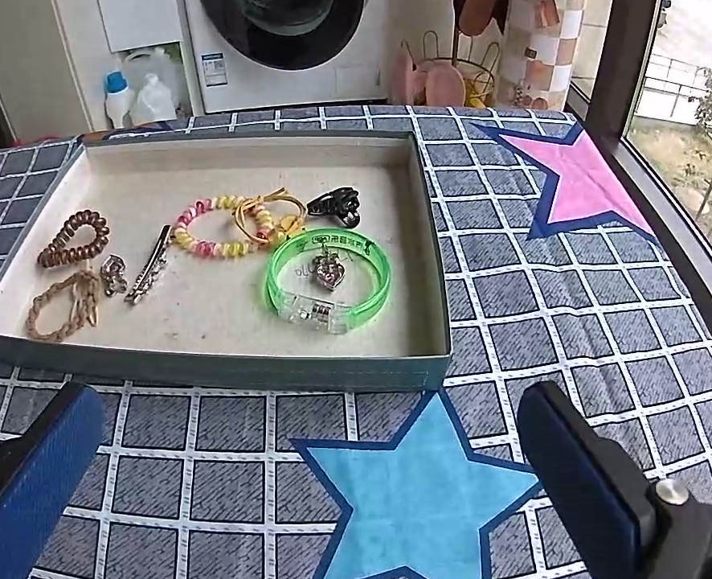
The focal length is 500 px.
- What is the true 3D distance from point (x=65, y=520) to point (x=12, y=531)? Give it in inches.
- 7.6 inches
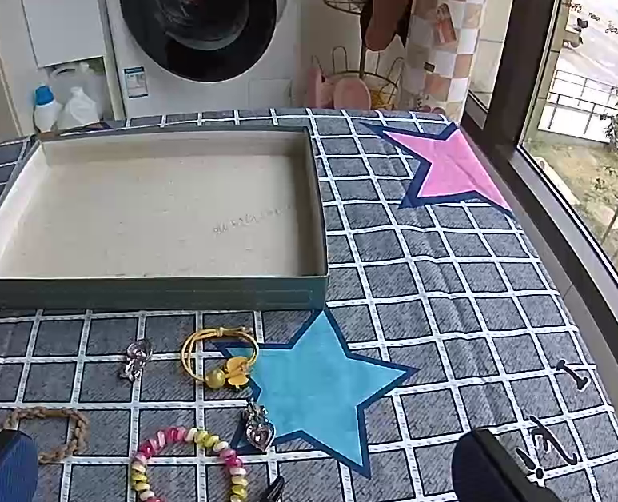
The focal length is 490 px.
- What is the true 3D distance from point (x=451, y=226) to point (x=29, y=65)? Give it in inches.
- 55.5 inches
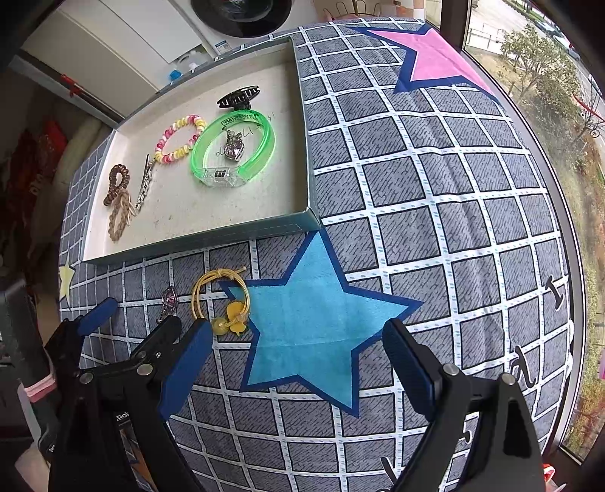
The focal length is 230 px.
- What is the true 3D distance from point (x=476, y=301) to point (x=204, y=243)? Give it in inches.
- 7.8 inches
